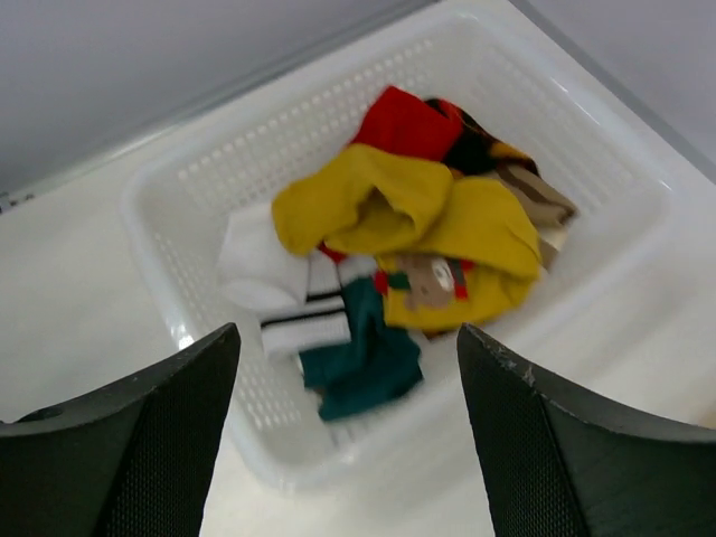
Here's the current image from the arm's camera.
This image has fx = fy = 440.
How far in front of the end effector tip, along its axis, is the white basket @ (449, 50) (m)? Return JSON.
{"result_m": 0.322}

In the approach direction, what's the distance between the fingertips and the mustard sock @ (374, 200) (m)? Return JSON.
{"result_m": 0.174}

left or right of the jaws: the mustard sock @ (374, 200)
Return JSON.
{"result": "right"}

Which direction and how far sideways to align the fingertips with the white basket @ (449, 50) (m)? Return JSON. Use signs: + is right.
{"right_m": 0.087}

